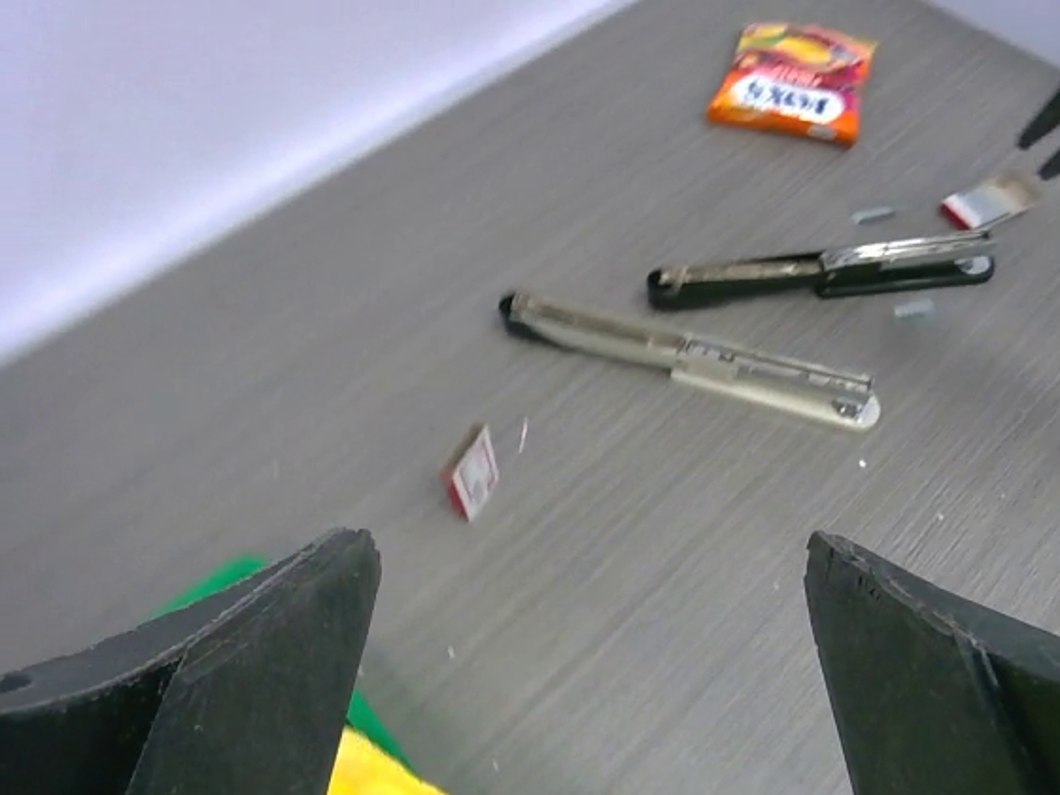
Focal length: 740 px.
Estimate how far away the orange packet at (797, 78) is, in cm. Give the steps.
Real span ≈ 12.1 cm
Endpoints: (731, 67), (860, 90)
Span in pixels = √((860 − 731)² + (90 − 67)²) = 131 px
Depth = focal length × real span / span in pixels = 740 × 12.1 / 131 = 68.4 cm
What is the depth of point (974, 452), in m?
0.527
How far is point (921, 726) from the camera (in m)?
0.098
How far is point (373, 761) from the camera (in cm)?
34.5
